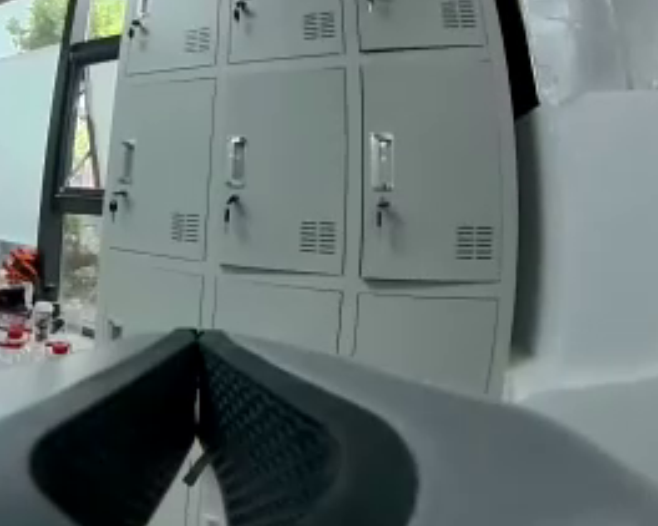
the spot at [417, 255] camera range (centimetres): 71.9
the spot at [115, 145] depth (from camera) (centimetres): 76.3
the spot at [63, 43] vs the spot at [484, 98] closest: spot at [484, 98]
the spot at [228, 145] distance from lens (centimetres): 73.3
